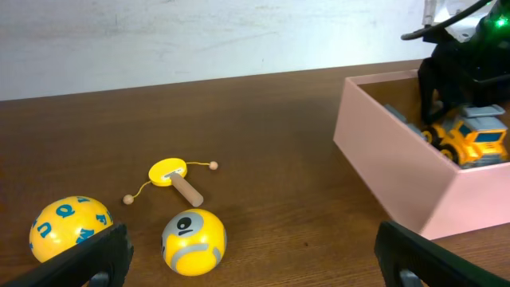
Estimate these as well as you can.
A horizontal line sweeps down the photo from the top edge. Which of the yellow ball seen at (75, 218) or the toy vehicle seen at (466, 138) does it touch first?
The toy vehicle.
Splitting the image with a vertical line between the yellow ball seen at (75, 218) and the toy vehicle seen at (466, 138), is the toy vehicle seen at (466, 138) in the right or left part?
Right.
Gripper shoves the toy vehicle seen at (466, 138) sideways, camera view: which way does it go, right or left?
Right.
